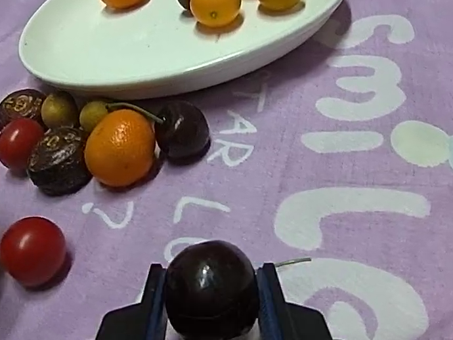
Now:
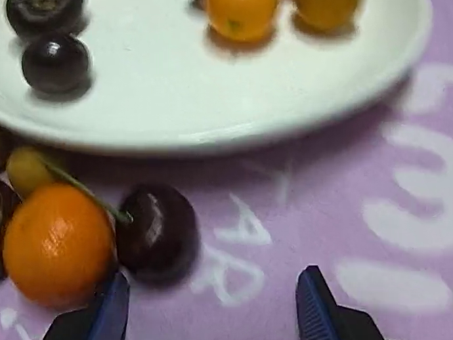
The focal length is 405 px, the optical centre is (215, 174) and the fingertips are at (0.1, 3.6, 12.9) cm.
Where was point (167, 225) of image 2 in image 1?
[186, 117]
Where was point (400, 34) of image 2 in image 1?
out of view
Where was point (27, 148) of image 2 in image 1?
[93, 101]
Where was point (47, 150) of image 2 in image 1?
[106, 100]
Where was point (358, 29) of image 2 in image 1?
[304, 4]
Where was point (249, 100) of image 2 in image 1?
[230, 50]
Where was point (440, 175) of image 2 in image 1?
[371, 78]
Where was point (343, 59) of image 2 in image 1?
[293, 22]
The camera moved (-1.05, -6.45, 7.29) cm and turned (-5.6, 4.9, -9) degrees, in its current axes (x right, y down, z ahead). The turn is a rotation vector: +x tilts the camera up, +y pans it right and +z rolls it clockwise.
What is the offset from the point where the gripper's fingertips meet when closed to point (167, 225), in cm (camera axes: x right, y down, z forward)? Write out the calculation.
Same point in image 1: (186, 117)
Lens distortion: small
With the camera's turn undone = (186, 117) rotated by (5.6, -4.9, 9) degrees = (163, 69)
Disparity in y = 69 - 225 = -156 px
Pixels from centre = 69 - 174 = -105 px
Depth = (focal length * move down - pixels from centre * move ahead) / disparity = (405 * (-6.45) - (-105) * 7.29) / (-156) = (-2612.25 - (-765.45)) / (-156) = -1846.8 / (-156) = 11.8 cm
Right of the camera = (x - centre x) * depth / focal length = (167 - 215) * 11.8 / 405 = -1.4 cm
Down from the camera = (y - centre y) * depth / focal length = (225 - 174) * 11.8 / 405 = 1.5 cm
Offset = (right, down, depth) - fingertips = (-1.4, 1.5, 11.8) - (0.1, 3.6, 12.9) = (-1.5, -2.1, -1.1) cm
Would closing now pinch that exact spot? no
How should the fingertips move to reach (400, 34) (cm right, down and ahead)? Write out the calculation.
Same point in image 1: out of view, so can't triangulate
Estimated depth ≈ 16.4 cm
Right of the camera ≈ 8.5 cm
Down from the camera ≈ -6.4 cm
Offset = (right, down, depth) - fingertips = (8.5, -6.4, 16.4) - (0.1, 3.6, 12.9) = (8.4, -10.0, 3.5) cm
Would closing now pinch that exact spot? no
